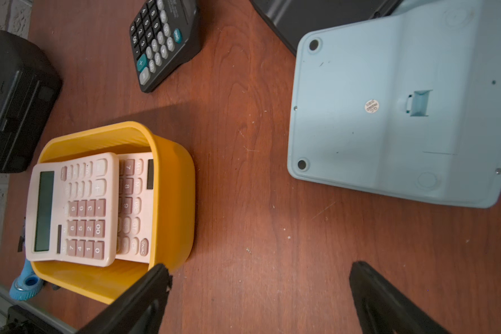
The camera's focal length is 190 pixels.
Q1. What's the left-right, up-down, front-back correction to get the jaws on the black plastic calculator in centimetres? Answer in JSON. Positive means left and up and forward.
A1. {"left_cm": 12.6, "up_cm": 12.7, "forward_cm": 22.6}

Q2. Along the gripper's axis, how far is the shallow yellow plastic storage box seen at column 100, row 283 ahead of the jaws in centimetres? Answer in JSON.
A2. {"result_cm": 6.4}

Q3. Robot self-check: advance 7.4cm in gripper direction; still short of the black plastic case seen at column 294, row 18? Answer in JSON.
A3. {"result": true}

Q4. What vertical correction in the tool frame aligns the tool tip with the black plastic case seen at column 294, row 18 in centimetres? Answer in JSON. Use signs: + is up.
A4. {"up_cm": 12.2}

Q5. Which way must you shift to be aligned with the shallow yellow plastic storage box: left or right? Answer in JSON.
A5. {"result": "left"}

